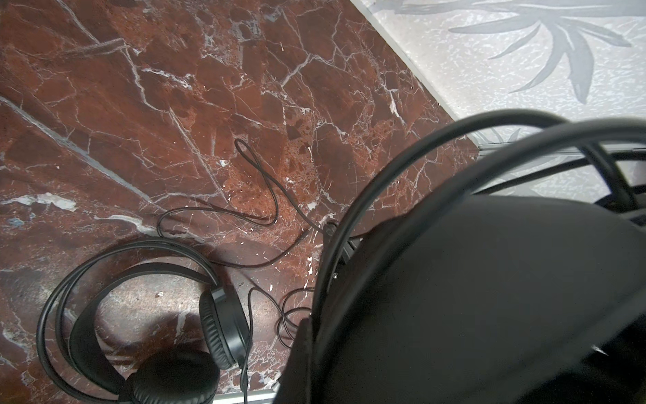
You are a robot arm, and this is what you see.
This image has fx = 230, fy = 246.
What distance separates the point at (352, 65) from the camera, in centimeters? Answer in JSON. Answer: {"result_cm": 46.2}
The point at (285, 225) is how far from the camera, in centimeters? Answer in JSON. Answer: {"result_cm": 42.2}
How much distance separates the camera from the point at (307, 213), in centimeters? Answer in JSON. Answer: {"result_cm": 44.5}
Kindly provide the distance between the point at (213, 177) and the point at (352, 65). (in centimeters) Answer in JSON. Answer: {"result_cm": 33.5}
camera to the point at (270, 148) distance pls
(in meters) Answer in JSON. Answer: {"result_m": 0.390}
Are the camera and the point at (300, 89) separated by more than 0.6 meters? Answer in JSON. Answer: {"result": false}
